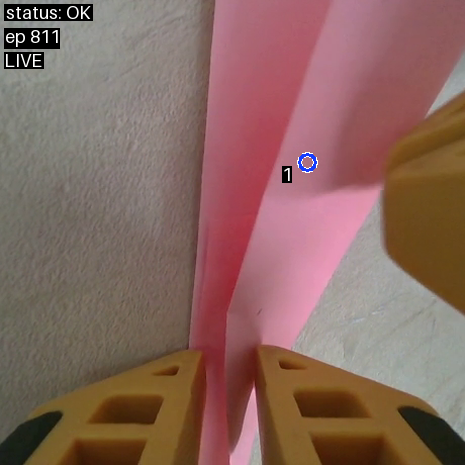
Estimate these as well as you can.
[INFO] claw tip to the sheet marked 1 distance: 5.1 centimetres
